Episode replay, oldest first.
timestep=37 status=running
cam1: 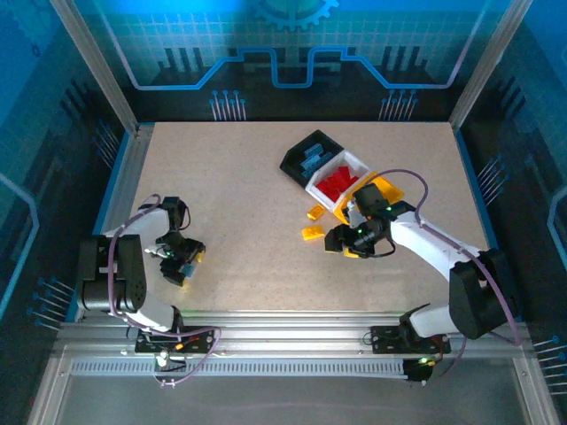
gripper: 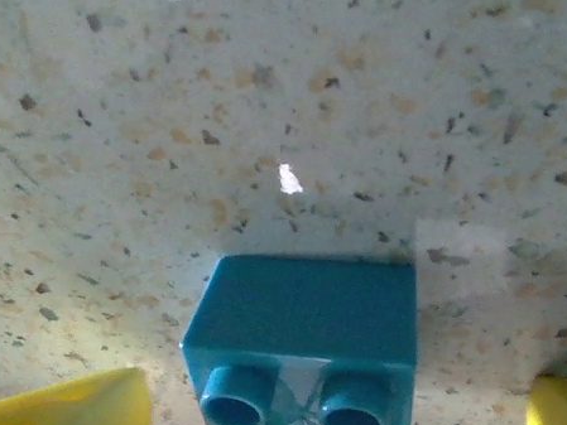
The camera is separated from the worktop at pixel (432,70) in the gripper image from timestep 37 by 0.06m.
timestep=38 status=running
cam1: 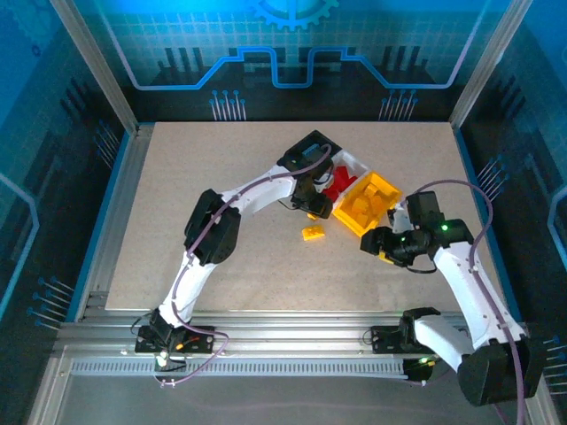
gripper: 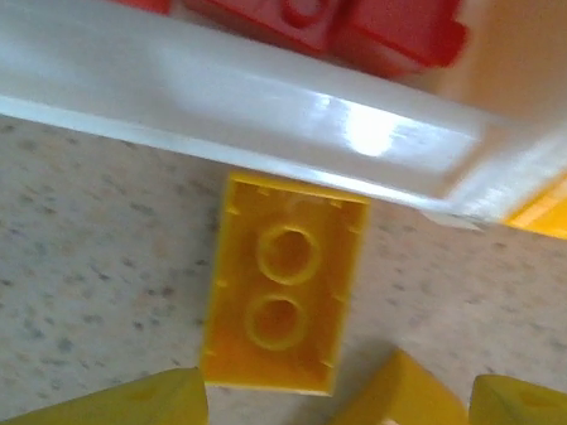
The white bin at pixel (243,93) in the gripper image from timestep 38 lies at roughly 0.08m from the camera.
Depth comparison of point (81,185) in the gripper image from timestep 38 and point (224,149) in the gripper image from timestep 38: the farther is point (81,185) in the gripper image from timestep 38.
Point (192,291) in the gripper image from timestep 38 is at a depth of 0.13m.
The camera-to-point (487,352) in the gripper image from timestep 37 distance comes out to 0.08m.
